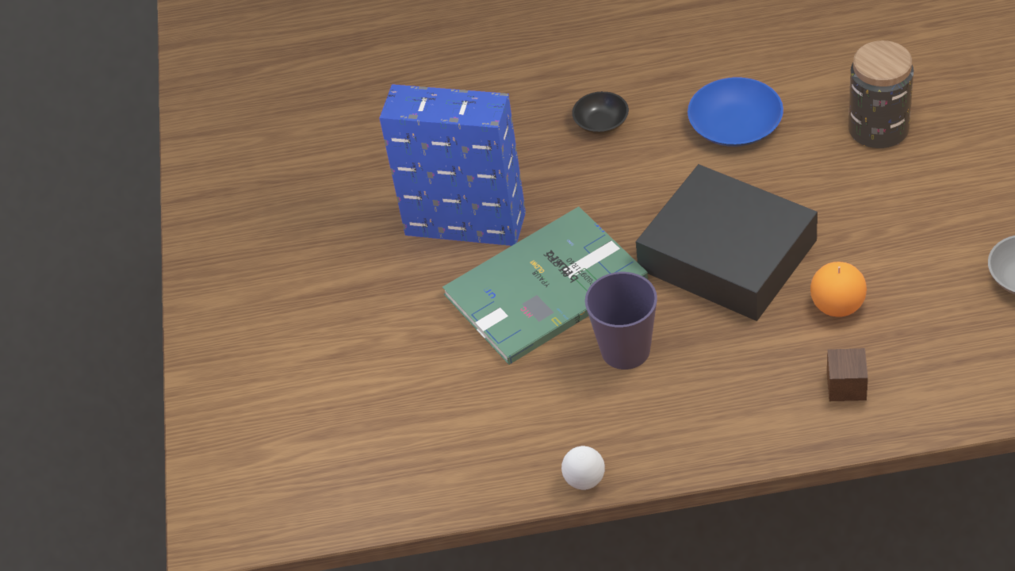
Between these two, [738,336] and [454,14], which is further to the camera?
[454,14]

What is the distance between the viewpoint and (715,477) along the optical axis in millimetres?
2219

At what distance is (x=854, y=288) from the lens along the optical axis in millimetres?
2312

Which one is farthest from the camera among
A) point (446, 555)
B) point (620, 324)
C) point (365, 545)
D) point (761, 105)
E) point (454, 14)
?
point (446, 555)

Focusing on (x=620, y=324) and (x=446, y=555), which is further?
(x=446, y=555)

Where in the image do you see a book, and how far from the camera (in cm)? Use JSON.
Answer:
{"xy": [538, 284], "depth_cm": 242.0}

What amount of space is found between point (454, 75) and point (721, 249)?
0.543 meters

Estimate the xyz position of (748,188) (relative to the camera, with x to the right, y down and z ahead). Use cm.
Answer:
(30.7, -12.4, 243.3)

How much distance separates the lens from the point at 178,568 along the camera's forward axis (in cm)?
221.7

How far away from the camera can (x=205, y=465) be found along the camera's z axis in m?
2.308

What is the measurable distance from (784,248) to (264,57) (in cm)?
86.1

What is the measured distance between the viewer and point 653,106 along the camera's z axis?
2.626 metres

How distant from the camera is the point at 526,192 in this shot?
8.356 ft

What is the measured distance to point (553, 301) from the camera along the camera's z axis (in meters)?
2.398

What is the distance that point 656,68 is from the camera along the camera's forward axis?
2.675m

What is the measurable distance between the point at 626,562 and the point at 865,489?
39.2 cm

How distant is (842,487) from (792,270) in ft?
2.253

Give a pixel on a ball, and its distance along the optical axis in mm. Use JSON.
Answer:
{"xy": [583, 468], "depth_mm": 2192}

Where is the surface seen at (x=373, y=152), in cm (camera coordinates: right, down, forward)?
(-18.4, -18.3, 262.6)
